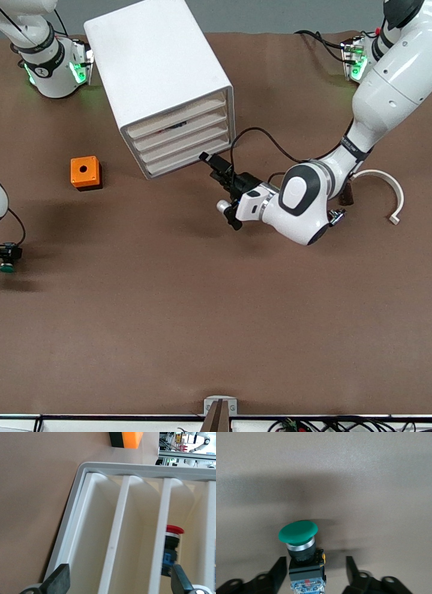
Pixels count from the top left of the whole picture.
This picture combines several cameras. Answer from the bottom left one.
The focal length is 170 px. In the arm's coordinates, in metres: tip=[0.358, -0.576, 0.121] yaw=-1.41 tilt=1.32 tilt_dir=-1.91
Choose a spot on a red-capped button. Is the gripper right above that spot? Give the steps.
Red-capped button: at (172, 543)
Spot straight below the gripper: (16, 549)
Offset right in the image ≈ 0.103 m
Offset up in the image ≈ -0.046 m, ignoring height (the point only appears above the landing spot because of the viewpoint)
Image right, in the arm's axes = (cos(yaw), sin(yaw)) = (cos(-1.41), sin(-1.41)) = (0.160, -0.987)
Image up, in the arm's axes = (-sin(yaw), cos(yaw)) = (0.987, 0.160)
Move = offset right · image right + offset up · image up = 0.103 · (0.160, -0.987) + (-0.046) · (0.987, 0.160) = (-0.029, -0.109) m
Target = tip + move = (0.358, -0.576) + (-0.029, -0.109) = (0.329, -0.685) m
Distance to move = √((-0.029)² + (-0.109)²) = 0.113 m
Lined up (within 0.02 m)? 0.113 ≥ 0.02, so no
